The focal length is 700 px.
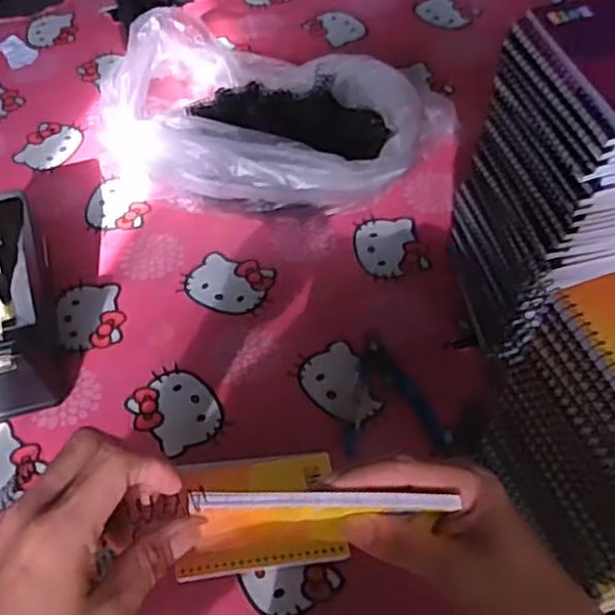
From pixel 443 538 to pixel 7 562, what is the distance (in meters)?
0.208

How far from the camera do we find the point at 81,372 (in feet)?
2.179

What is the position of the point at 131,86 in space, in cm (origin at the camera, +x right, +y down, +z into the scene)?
(-19.3, -24.3, 74.1)

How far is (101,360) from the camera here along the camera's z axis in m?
0.672

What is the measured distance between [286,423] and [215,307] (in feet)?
0.472

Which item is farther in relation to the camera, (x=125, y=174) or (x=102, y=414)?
(x=125, y=174)

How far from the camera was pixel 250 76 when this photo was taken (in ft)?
2.903

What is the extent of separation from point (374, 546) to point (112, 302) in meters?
0.430

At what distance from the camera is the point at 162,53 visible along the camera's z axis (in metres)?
0.872

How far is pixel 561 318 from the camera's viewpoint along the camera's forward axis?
1.335ft

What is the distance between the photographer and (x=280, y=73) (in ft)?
2.890

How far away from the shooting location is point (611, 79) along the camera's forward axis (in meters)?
0.464

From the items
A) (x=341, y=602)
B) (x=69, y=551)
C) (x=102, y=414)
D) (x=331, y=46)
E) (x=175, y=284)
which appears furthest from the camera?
(x=331, y=46)

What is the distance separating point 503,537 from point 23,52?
916 mm

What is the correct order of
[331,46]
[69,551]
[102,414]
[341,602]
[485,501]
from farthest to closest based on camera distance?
[331,46] → [102,414] → [341,602] → [485,501] → [69,551]

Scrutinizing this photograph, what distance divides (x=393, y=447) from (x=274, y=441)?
0.103m

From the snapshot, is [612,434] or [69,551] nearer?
[69,551]

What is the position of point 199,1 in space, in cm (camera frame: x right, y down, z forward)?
(-16.4, -46.3, 102.5)

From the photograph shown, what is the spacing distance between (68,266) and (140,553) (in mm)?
476

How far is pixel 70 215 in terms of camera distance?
2.557 ft

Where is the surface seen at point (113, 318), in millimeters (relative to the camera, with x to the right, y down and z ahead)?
(-198, 12, 698)

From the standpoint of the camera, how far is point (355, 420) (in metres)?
0.637

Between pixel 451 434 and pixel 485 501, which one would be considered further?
pixel 451 434
